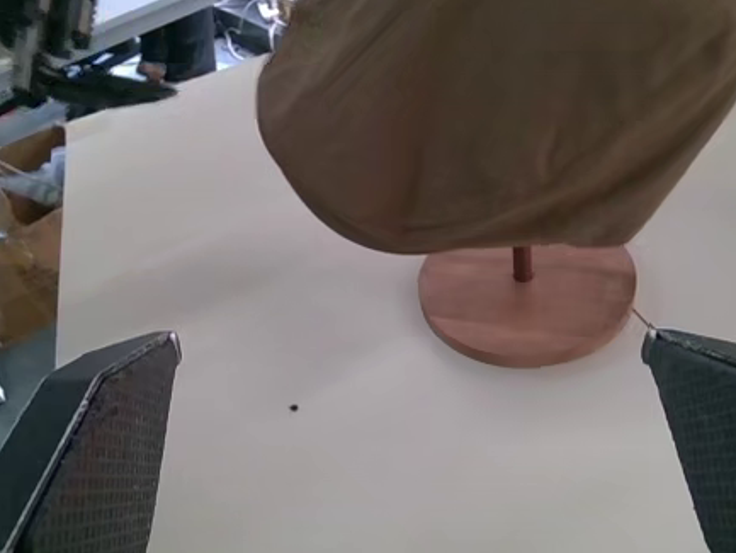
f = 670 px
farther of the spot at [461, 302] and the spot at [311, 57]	spot at [461, 302]
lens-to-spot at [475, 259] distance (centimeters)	48
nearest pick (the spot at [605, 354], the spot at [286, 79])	spot at [286, 79]
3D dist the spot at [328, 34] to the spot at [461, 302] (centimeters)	20
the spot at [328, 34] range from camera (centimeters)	32
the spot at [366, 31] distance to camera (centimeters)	30
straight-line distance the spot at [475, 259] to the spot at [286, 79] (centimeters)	20
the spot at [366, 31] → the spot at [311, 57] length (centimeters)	4
